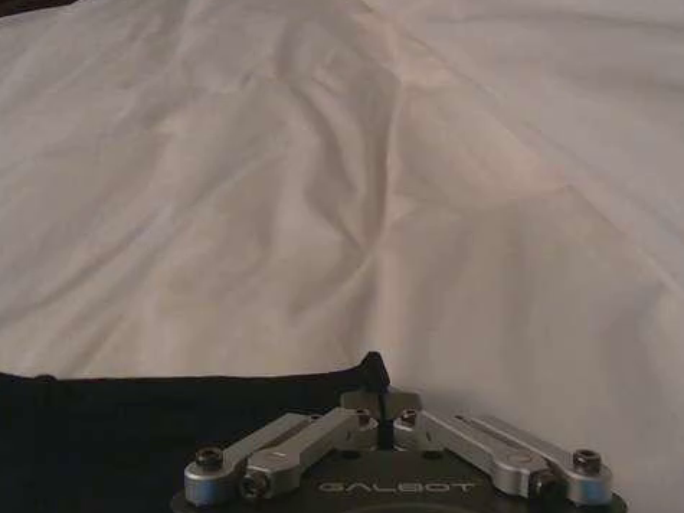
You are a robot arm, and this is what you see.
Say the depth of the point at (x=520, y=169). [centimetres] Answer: 38.7 cm
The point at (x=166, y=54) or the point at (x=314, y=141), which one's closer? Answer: the point at (x=314, y=141)
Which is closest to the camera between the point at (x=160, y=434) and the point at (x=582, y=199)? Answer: the point at (x=160, y=434)
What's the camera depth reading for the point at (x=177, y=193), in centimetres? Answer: 45.5 cm
